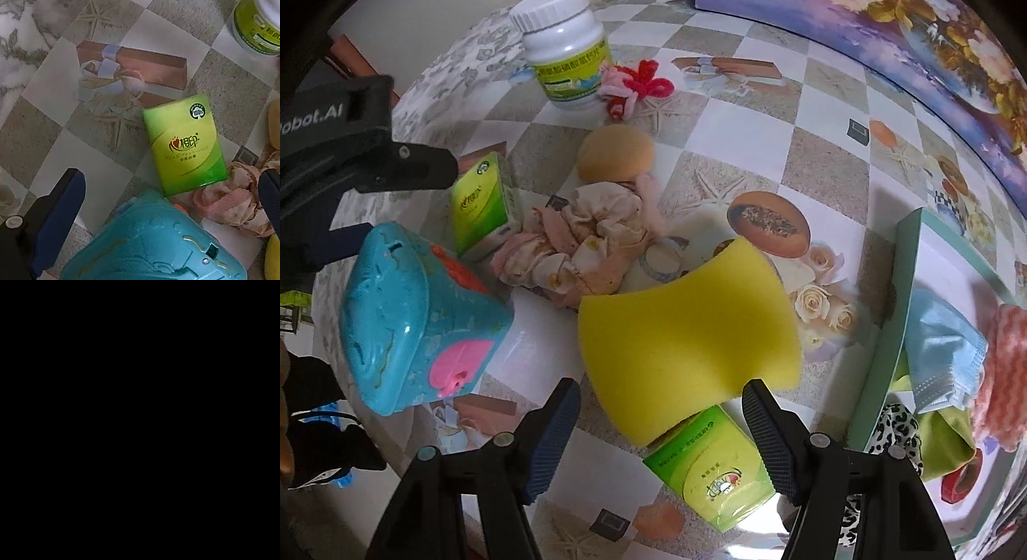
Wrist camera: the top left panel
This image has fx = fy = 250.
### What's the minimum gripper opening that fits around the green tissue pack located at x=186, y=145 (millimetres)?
Around 45 mm across.

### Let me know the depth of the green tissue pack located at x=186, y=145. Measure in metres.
Approximately 0.163 m.

